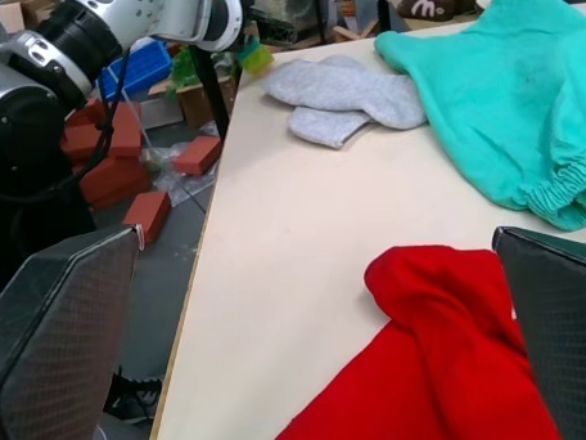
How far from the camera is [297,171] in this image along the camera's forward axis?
0.417 m

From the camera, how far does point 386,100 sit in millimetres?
462

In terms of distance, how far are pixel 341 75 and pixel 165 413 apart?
37.3cm

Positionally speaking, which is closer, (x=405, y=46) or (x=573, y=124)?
(x=573, y=124)

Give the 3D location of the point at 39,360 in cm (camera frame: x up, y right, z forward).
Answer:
(-1.7, -3.1, 6.1)

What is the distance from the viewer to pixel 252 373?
26.4 cm

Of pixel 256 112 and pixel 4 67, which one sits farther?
pixel 256 112

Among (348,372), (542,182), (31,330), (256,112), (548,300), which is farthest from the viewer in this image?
(256,112)

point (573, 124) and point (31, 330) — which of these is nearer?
point (31, 330)

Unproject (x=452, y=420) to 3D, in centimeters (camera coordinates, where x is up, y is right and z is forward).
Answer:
(-8.4, 6.7, 21.2)

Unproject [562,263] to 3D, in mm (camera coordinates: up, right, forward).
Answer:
(-7, 42, 79)

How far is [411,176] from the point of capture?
0.382 metres

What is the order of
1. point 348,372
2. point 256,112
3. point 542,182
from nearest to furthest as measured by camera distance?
1. point 348,372
2. point 542,182
3. point 256,112

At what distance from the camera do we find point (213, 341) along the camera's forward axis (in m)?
0.286

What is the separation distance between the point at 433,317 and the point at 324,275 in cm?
8.0

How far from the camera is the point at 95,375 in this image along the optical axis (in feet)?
0.258

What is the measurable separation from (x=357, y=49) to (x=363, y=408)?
0.475 meters

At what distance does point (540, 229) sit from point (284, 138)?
239mm

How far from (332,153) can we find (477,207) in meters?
0.137

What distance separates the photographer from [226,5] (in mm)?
450

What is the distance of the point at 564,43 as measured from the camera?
414 millimetres

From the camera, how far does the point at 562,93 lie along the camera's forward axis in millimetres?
356

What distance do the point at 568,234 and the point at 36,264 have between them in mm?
310
